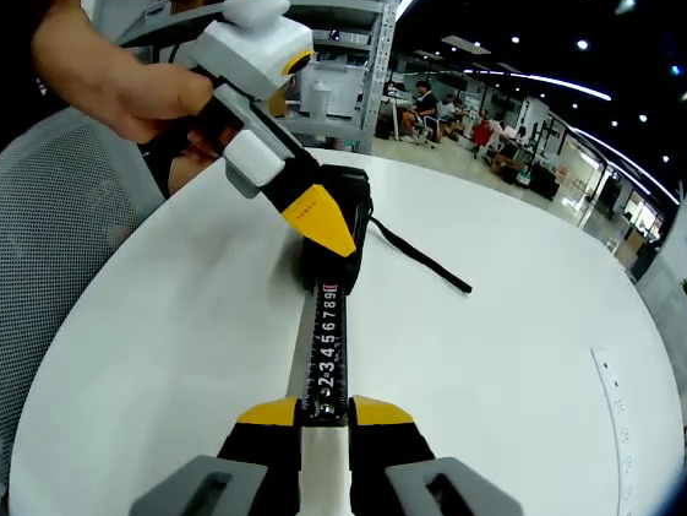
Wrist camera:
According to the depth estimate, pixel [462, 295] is 238 mm from the camera.
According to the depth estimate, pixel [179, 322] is 163 mm from the camera.
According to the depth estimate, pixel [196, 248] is 229 mm from the camera.
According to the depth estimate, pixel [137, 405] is 106 mm from the camera.
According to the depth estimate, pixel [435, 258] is 278 mm from the camera.
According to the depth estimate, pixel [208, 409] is 121 mm from the camera.
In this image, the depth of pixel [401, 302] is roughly 218 mm.
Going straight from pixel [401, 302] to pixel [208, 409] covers 172 mm.
